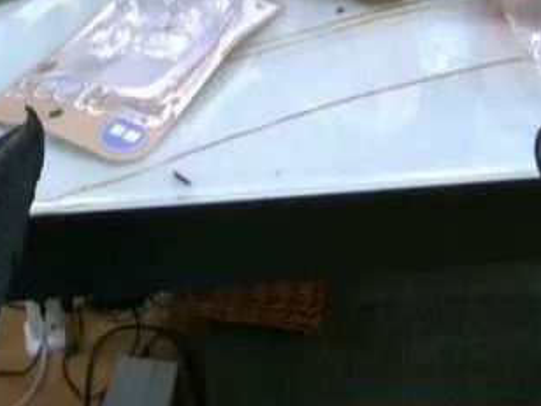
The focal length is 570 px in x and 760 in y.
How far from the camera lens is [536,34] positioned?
309 mm

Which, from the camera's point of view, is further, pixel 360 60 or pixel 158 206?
pixel 360 60

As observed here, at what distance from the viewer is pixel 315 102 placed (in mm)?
295

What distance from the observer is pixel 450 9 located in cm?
38.2

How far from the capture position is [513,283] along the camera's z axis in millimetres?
1264

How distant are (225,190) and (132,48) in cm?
12.5

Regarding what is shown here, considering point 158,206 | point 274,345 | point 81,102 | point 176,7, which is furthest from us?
point 274,345

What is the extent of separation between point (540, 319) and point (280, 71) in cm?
105.3

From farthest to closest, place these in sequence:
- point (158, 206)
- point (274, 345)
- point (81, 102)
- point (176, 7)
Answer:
point (274, 345)
point (176, 7)
point (81, 102)
point (158, 206)

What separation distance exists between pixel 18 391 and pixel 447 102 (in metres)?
1.159

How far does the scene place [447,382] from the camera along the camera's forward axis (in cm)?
116.5

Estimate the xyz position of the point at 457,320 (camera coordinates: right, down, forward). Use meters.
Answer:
(0.376, 0.173, 1.196)

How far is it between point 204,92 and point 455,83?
135 mm

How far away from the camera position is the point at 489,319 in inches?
47.13

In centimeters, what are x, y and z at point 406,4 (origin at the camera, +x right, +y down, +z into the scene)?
(9.4, -10.4, 39.1)

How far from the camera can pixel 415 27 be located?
36.1cm

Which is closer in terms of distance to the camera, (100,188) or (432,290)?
(100,188)

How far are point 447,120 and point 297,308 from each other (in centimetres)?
87.1

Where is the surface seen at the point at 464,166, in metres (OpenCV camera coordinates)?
(0.084, -0.013, 0.252)

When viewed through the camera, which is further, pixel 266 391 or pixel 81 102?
pixel 266 391

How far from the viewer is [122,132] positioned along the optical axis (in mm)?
266

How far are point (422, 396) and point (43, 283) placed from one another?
103.9cm

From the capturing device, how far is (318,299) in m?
1.128
